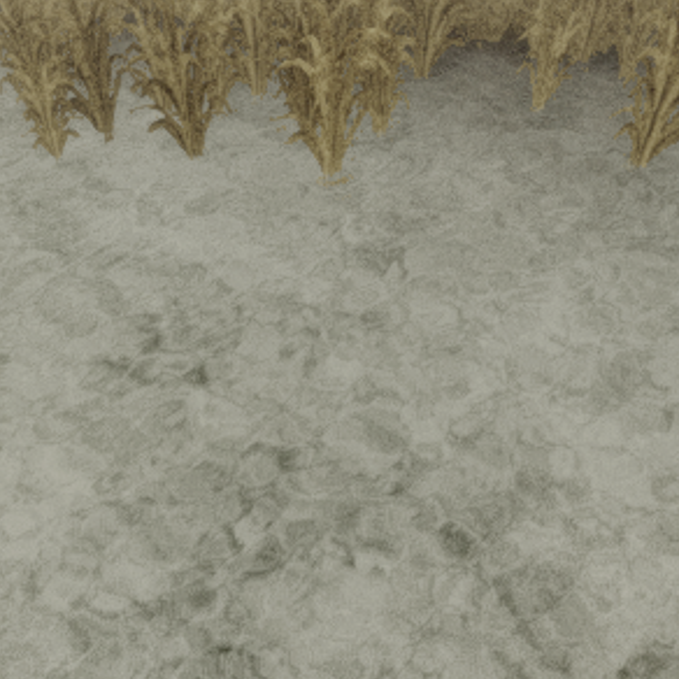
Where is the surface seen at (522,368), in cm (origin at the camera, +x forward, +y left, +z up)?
(601, -133, -19)

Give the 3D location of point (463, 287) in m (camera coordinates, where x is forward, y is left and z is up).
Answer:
(6.60, -1.01, 0.47)

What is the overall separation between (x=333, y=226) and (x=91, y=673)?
432 centimetres

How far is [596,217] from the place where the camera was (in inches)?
288

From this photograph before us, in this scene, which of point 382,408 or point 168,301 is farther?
point 168,301

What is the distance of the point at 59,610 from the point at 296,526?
1566 mm

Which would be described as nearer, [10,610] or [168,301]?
[10,610]

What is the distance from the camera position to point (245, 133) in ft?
26.8

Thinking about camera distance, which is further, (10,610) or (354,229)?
(354,229)

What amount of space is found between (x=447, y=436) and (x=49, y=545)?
2.83 meters

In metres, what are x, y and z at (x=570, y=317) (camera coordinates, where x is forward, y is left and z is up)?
(6.41, -1.81, 0.21)

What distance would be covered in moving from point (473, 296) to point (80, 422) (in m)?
3.39

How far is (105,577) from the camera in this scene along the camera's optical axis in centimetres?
465

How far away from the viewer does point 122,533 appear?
4.87m

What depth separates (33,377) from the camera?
569 cm

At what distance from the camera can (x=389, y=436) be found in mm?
5515

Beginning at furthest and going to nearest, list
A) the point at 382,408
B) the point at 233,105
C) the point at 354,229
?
the point at 233,105 > the point at 354,229 > the point at 382,408

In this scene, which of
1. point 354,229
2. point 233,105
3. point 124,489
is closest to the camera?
point 124,489

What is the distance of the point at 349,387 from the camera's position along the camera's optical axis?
579 cm

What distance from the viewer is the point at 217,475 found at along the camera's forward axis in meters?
5.20

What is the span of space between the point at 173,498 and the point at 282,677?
1332mm

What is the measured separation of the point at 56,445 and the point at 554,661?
345cm

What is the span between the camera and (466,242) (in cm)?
699
